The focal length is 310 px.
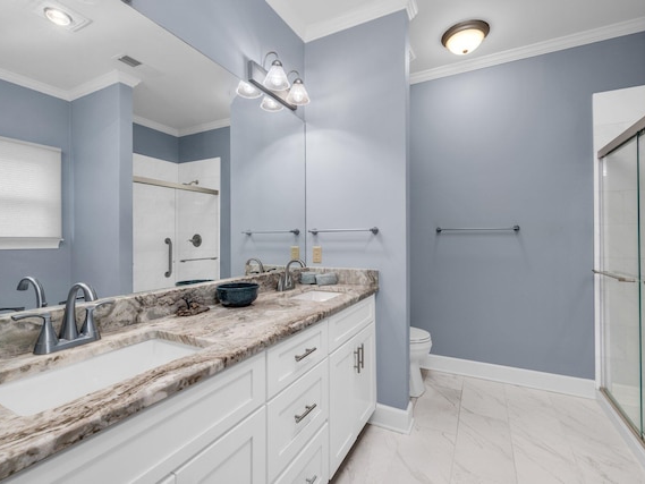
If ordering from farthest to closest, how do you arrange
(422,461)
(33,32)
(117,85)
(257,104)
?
(257,104), (422,461), (117,85), (33,32)

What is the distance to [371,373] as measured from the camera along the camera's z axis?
1.84 metres

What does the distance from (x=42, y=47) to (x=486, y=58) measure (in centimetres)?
285

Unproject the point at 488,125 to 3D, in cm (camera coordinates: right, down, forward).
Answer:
(137, -97, 251)

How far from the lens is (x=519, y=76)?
242 centimetres

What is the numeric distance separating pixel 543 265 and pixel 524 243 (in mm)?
217

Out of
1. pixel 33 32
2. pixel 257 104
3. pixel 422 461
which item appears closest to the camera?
pixel 33 32

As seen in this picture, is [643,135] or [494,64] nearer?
[643,135]

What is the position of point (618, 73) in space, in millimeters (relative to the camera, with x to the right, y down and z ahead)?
(2120, -1210, 2152)

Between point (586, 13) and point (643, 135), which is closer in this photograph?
point (643, 135)

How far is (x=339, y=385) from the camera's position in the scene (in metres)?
1.44

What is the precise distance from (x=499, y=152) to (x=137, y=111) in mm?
2515

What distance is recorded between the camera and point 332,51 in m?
2.15

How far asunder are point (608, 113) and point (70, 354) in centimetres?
328

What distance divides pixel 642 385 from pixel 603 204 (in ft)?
3.90

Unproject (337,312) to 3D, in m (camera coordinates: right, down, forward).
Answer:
(0.07, 0.33, 1.43)

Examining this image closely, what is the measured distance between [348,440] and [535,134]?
2.53 metres

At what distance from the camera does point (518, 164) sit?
7.91ft

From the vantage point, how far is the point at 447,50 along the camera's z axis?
7.96 feet

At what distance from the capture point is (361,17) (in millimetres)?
2018

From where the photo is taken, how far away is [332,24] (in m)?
2.12

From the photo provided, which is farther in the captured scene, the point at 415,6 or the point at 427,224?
the point at 427,224

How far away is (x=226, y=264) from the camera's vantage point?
1.63 m
